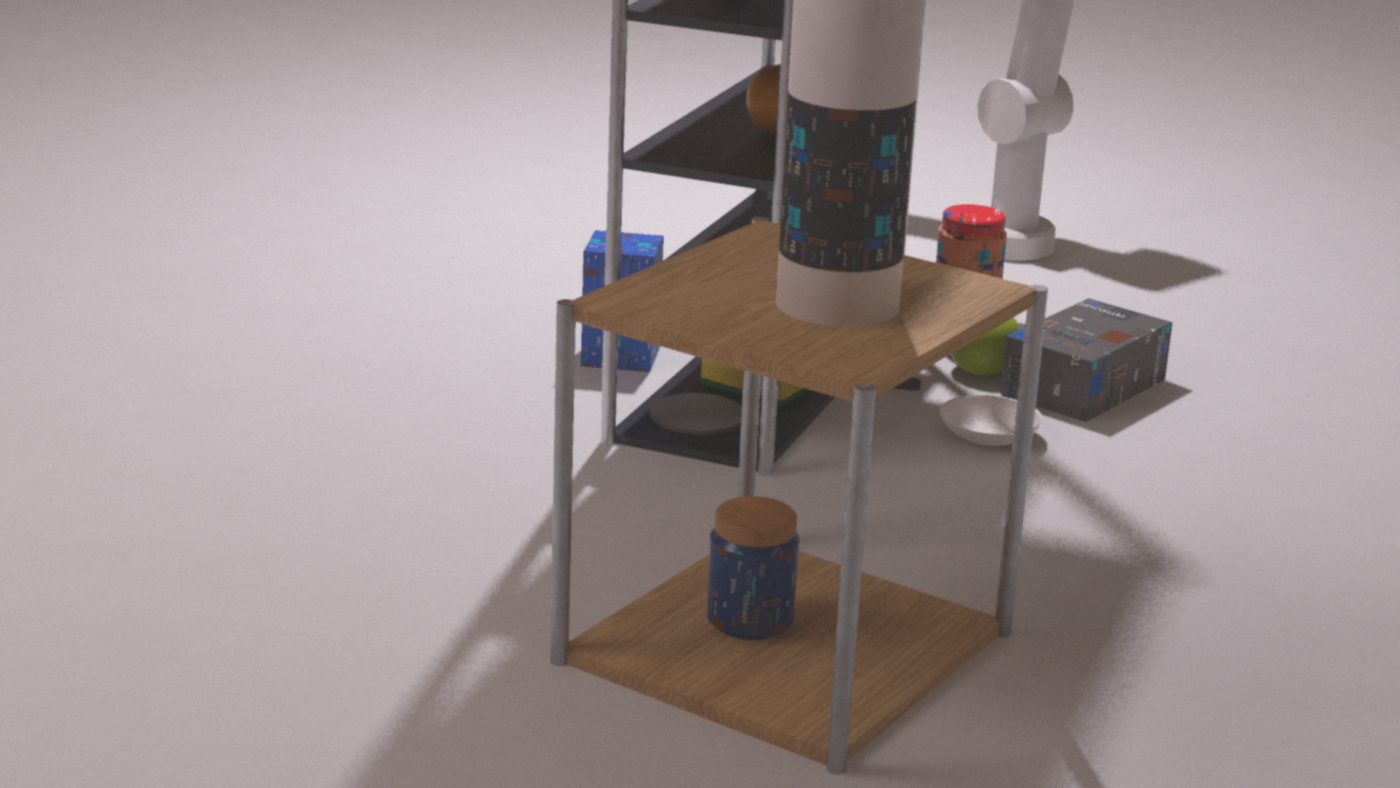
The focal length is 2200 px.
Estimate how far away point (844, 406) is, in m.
2.156
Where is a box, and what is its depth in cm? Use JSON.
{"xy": [1092, 358], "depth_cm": 212.7}
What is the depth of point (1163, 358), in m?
2.240
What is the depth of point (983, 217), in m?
2.259
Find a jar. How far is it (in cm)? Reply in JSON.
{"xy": [753, 568], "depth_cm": 165.4}
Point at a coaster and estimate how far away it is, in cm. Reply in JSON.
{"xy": [697, 413], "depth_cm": 209.0}
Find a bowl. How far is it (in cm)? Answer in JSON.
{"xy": [984, 418], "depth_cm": 212.9}
